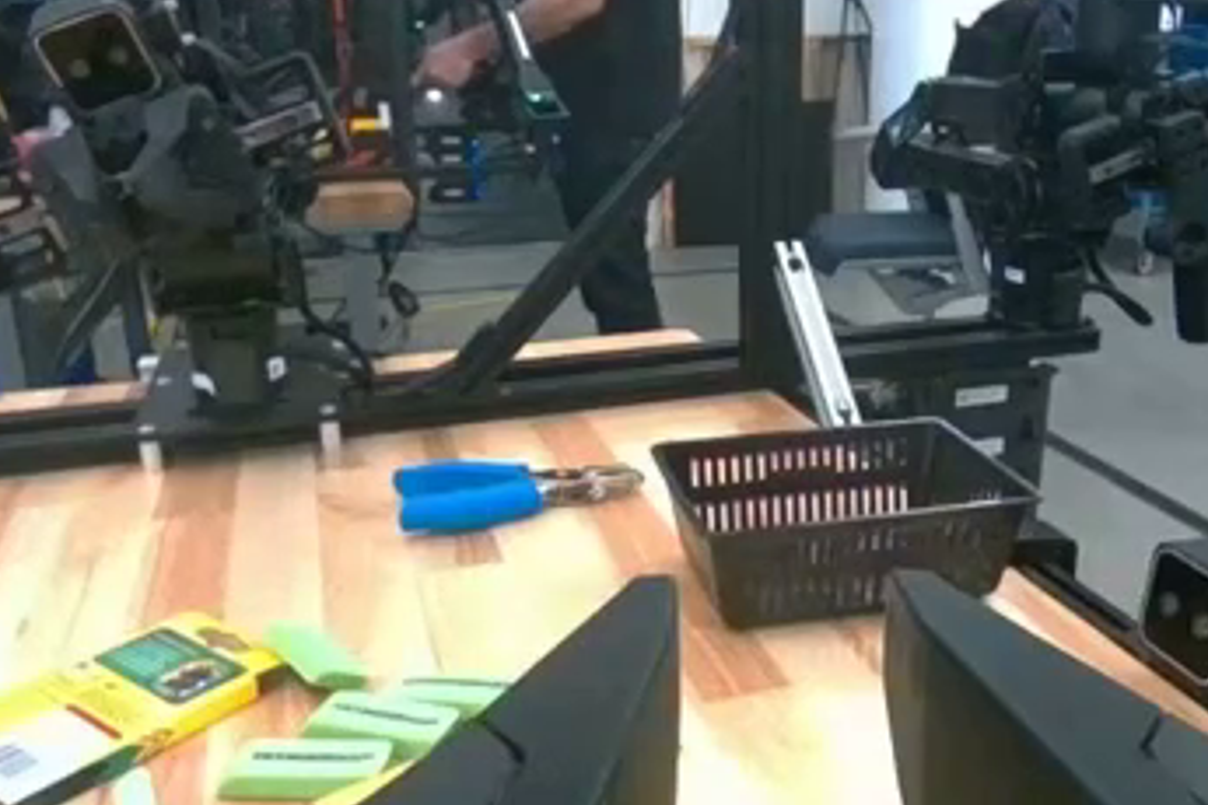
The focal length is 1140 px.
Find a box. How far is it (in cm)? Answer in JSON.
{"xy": [57, 736], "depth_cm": 41.0}
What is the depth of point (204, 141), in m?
0.528
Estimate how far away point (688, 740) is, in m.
0.423
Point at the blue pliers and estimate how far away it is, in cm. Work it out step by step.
Pixel: (460, 495)
Endpoints: (404, 498), (614, 498)
Size in the image = 614 - 404 = 210 px
Physical size ≈ 11.5 cm
Distance from the camera = focal length · physical size / size in the image = 1140 · 11.5 / 210 = 62.4 cm
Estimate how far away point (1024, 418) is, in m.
0.897
